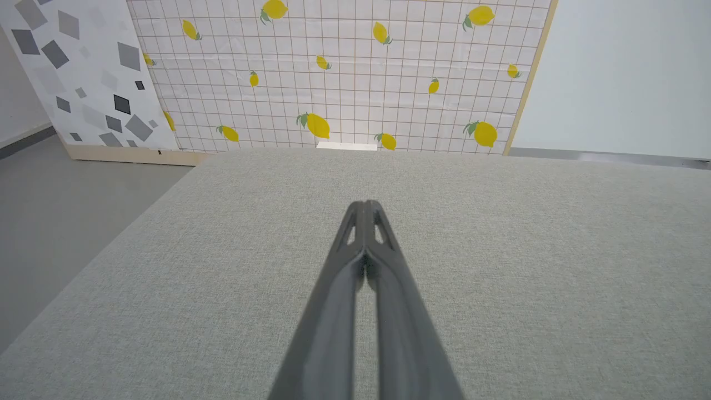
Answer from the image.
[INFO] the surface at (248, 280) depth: 24 centimeters
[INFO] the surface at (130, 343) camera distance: 20 centimeters
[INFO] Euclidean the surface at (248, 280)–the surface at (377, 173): 22 centimeters
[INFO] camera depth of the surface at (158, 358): 19 centimeters
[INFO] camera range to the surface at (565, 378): 18 centimeters
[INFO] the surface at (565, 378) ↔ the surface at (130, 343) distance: 32 centimeters
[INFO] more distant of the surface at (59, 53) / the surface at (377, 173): The surface at (59, 53)
